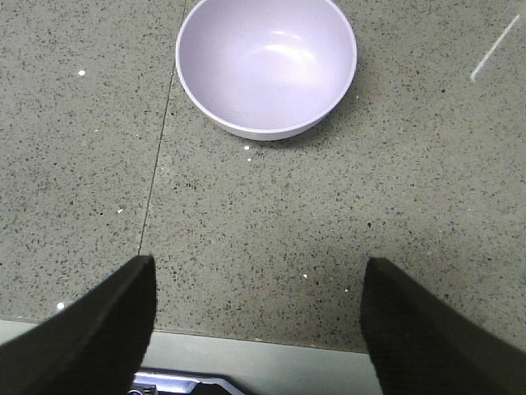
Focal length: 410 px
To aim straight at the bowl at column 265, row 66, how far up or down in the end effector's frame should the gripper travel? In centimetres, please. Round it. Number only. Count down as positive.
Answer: -4
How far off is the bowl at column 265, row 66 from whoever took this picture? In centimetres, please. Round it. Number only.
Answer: 35
